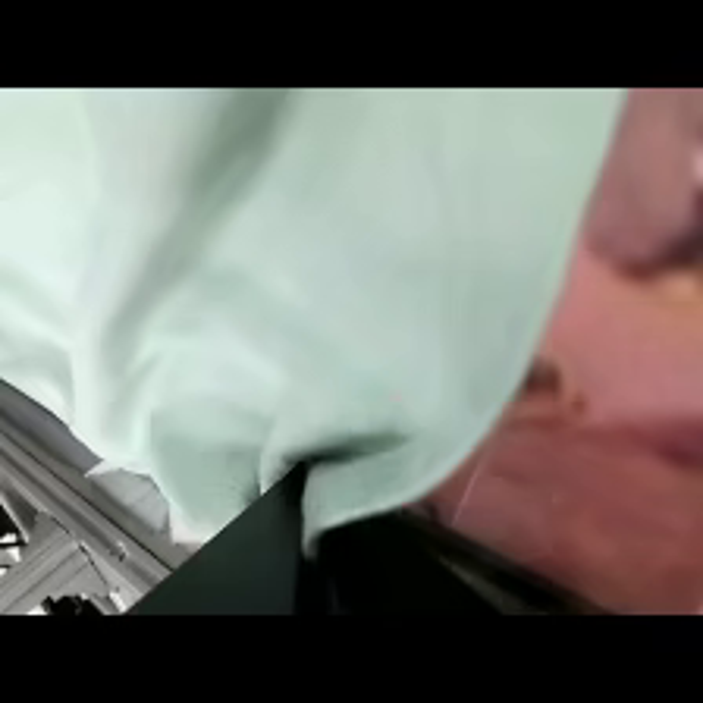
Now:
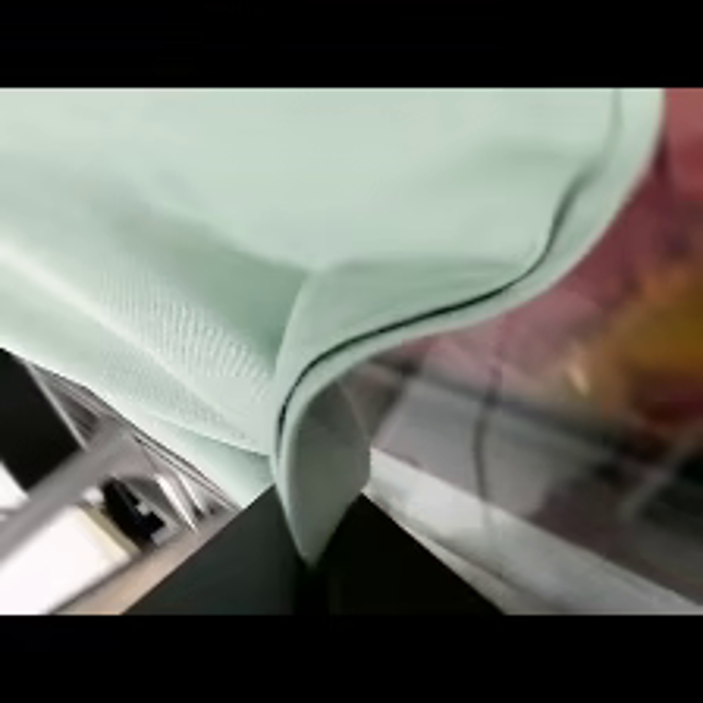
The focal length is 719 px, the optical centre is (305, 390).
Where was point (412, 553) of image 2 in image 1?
on the gripper
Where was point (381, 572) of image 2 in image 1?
on the gripper
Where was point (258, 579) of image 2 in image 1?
on the gripper
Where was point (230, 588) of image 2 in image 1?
on the gripper
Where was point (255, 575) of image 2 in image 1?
on the gripper
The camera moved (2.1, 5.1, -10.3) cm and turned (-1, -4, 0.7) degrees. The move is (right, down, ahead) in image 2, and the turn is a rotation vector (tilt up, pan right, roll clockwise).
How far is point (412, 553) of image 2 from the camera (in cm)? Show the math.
In image 1: it moves with the camera, so can't triangulate
Depth ≈ 14.1 cm
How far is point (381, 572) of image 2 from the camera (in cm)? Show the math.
In image 1: it moves with the camera, so can't triangulate
Depth ≈ 13.2 cm
